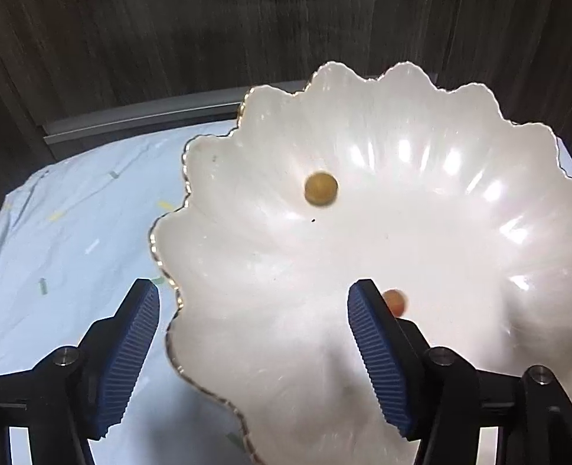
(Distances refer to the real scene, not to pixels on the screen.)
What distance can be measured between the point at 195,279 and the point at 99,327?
98mm

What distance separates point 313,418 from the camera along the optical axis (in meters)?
0.17

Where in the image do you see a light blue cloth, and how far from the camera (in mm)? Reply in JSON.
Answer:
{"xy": [62, 240], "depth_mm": 245}

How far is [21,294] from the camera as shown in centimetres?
21.7

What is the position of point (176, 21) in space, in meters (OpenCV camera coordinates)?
(-0.118, -0.231, 0.338)

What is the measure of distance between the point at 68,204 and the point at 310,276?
20.8 centimetres

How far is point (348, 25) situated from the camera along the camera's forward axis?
0.37 meters

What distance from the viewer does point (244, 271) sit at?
21.9cm

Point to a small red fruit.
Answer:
[396, 302]

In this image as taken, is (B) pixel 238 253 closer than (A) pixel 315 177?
Yes

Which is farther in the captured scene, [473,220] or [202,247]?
[473,220]

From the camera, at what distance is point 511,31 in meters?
0.39

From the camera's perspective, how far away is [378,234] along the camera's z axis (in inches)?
9.69

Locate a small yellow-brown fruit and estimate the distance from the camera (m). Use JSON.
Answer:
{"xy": [321, 189], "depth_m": 0.254}

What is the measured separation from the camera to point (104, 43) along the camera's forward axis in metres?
0.34

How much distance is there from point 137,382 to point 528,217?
0.942 feet

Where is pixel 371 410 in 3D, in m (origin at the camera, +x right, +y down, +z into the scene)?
(0.048, 0.097, 0.178)

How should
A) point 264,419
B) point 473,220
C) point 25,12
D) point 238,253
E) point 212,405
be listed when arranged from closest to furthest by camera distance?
point 264,419
point 212,405
point 238,253
point 473,220
point 25,12

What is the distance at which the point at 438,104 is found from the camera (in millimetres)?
252

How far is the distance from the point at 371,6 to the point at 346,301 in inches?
13.24
